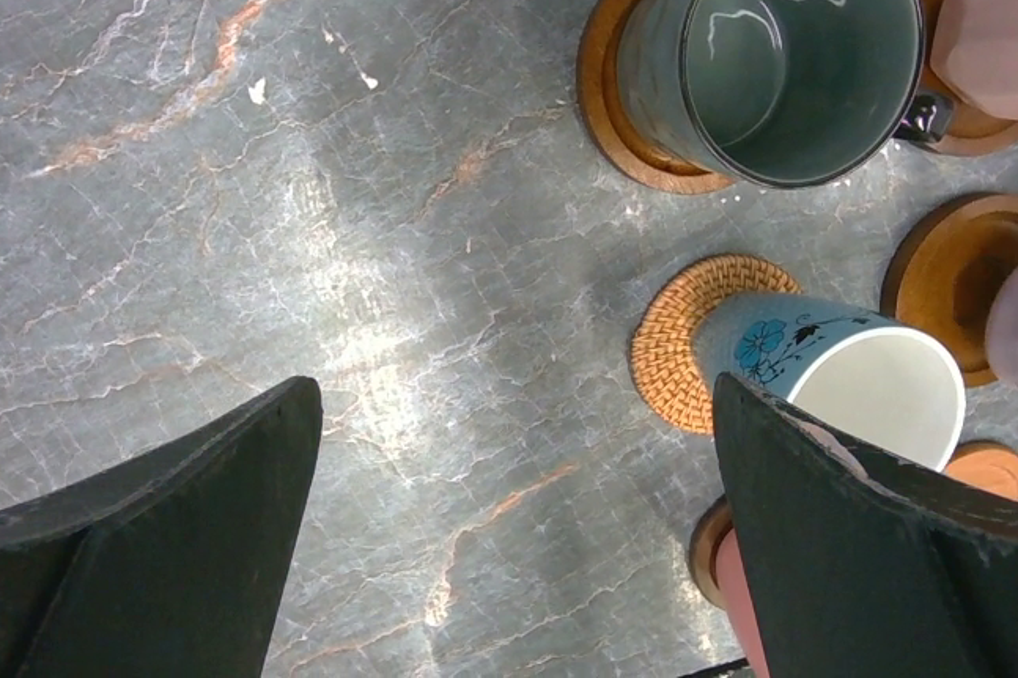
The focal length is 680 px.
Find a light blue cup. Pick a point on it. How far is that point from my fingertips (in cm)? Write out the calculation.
Where the fingertips would meet: at (513, 387), depth ≈ 14.9 cm
Light blue cup: at (892, 378), depth ≈ 27.3 cm
Forward = object depth - fingertip depth = 27.3 - 14.9 = 12.4 cm
Right of the fingertips ≈ 15.1 cm
Down from the fingertips ≈ 1.2 cm
Distance = √(forward² + right² + down²) = √(12.4² + 15.1² + 1.2²) = 19.6 cm
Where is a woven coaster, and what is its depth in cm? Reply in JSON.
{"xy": [721, 276], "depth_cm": 34.5}
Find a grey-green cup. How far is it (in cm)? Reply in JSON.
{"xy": [773, 40], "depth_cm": 30.4}
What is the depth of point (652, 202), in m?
0.334
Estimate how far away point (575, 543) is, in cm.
38.1
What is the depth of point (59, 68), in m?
0.276
